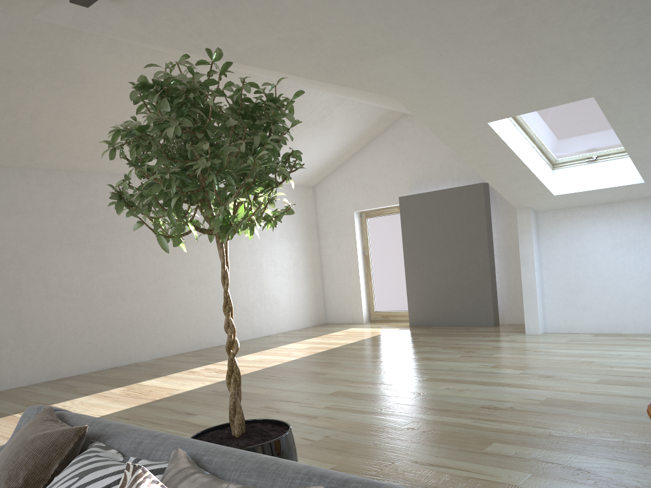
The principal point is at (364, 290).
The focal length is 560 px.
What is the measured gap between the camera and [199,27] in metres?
4.95

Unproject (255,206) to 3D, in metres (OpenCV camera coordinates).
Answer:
(-0.41, -0.32, 2.10)

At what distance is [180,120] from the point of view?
72.8 inches

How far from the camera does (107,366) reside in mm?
7972

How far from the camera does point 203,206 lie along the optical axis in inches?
83.3

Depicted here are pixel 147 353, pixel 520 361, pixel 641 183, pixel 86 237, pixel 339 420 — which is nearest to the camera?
pixel 339 420

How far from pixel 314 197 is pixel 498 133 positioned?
595cm

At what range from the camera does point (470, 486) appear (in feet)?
9.50

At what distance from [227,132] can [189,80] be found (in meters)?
0.23

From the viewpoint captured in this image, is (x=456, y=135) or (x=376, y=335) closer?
(x=456, y=135)

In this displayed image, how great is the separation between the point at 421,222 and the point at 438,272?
0.90 metres

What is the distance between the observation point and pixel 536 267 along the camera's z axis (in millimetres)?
7634

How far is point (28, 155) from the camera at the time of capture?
7027 mm

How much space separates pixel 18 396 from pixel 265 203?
19.0 ft

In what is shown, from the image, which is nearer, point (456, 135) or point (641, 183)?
point (456, 135)

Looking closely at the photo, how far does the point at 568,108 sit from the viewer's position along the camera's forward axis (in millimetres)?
5948

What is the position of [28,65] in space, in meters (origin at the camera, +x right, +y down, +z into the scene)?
(-3.39, -2.27, 5.68)

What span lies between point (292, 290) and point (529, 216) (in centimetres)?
493

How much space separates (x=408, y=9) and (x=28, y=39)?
370 cm

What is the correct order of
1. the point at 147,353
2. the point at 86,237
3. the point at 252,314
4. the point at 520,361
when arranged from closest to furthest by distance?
the point at 520,361, the point at 86,237, the point at 147,353, the point at 252,314

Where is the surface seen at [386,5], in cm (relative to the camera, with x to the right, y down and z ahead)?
(17, -221, 436)

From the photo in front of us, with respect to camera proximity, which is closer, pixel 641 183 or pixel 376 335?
pixel 641 183

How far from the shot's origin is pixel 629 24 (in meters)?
4.18
